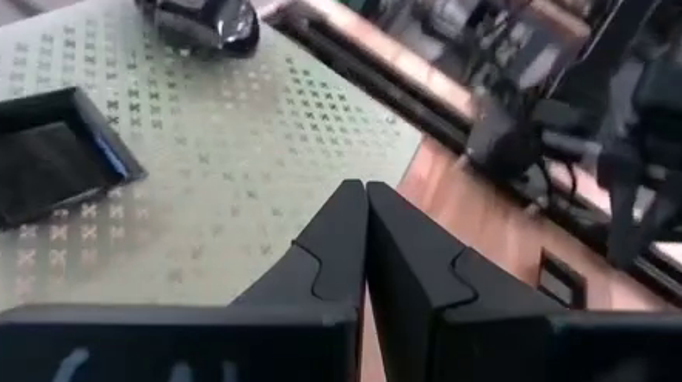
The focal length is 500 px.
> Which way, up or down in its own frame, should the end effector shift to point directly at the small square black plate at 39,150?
down
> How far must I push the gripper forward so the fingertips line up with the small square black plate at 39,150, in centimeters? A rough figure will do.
10
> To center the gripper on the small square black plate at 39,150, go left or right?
left
